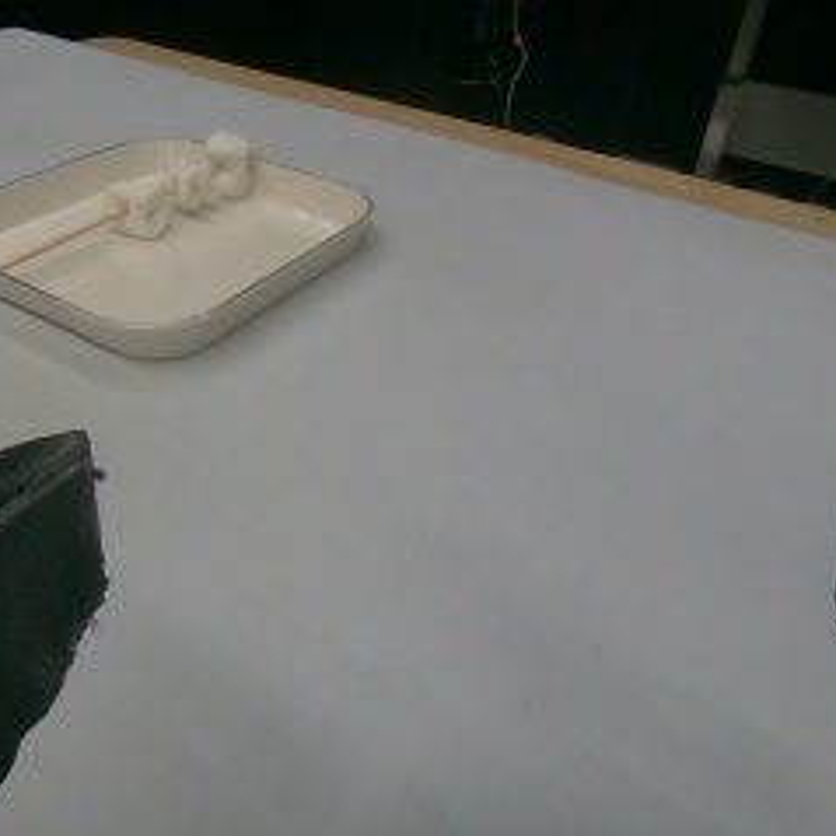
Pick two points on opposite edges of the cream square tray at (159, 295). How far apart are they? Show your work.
Actual size ≈ 15.7 cm
Edge pixels: (4, 299), (343, 186)
Size in the image = √((343 − 4)² + (299 − 186)²) = 357 px
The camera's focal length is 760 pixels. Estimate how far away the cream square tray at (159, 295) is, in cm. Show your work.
Depth = focal length × actual size / size in the image = 760 × 15.7 / 357 = 33.4 cm
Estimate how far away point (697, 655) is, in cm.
19.0
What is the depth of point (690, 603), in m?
0.202
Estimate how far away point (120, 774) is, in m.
0.162
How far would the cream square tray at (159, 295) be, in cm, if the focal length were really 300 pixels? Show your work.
Depth = focal length × actual size / size in the image = 300 × 15.7 / 357 = 13.2 cm
